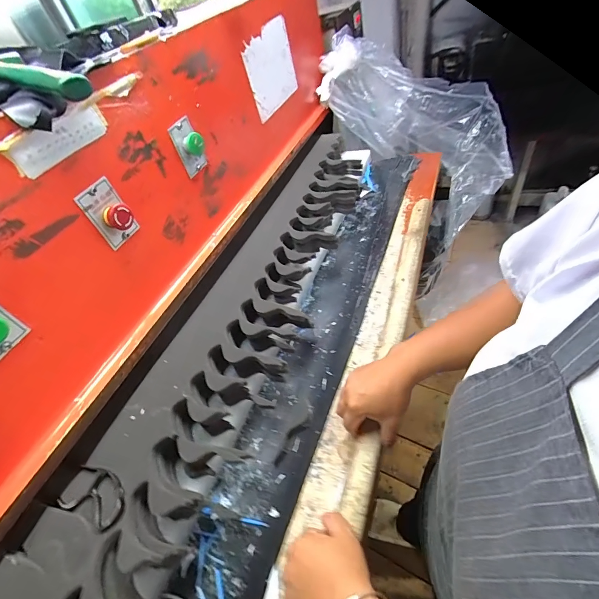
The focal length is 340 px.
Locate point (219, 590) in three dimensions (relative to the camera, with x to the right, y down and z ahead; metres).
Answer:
(-0.101, 0.371, 0.430)

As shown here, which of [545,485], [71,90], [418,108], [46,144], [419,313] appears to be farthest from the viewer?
[419,313]

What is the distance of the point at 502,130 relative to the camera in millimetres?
1058

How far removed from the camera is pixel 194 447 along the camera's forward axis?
0.486 meters

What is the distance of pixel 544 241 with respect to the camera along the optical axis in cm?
32.2

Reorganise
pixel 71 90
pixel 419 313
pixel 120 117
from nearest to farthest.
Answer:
1. pixel 71 90
2. pixel 120 117
3. pixel 419 313

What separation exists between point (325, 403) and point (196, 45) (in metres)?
0.653

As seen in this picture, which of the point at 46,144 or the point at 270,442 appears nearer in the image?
the point at 46,144

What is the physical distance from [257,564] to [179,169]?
0.615 meters

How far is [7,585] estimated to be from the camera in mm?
390

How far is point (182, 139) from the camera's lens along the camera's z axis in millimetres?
593

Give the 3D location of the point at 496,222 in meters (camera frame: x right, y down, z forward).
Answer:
(1.324, -0.516, 2.277)

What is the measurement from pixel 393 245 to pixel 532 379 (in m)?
0.583

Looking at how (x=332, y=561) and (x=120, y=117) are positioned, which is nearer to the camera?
(x=332, y=561)

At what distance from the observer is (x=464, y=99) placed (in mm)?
1048

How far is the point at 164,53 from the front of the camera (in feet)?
1.723

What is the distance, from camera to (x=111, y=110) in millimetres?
479

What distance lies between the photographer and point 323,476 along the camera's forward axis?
482 millimetres

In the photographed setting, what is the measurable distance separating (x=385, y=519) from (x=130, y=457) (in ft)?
3.186

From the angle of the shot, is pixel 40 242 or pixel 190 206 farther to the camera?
pixel 190 206

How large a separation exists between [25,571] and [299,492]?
33.5cm

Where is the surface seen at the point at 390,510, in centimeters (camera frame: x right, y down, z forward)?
(31.4, 72.5, 116.4)

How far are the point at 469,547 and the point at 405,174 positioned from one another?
0.946 metres
